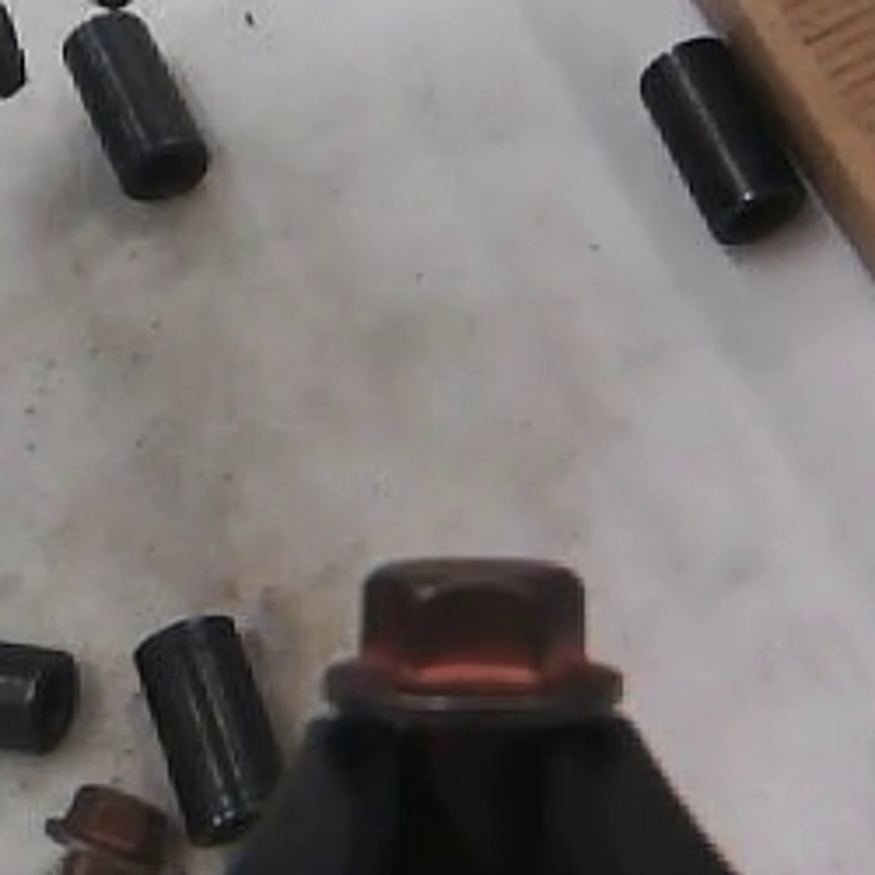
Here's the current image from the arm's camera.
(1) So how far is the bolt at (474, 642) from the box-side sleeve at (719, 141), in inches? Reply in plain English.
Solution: Straight-line distance, the bolt at (474, 642) to the box-side sleeve at (719, 141): 7.9 in.
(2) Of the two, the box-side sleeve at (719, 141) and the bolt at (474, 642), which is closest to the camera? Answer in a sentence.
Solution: From the camera's viewpoint, the closer of the box-side sleeve at (719, 141) and the bolt at (474, 642) is the bolt.
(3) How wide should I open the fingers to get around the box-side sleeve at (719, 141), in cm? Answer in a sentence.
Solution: From the image, the width of the box-side sleeve at (719, 141) is estimated at 1.8 cm.
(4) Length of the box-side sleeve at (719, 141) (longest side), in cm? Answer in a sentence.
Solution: End to end, the box-side sleeve at (719, 141) spans about 3.8 cm.
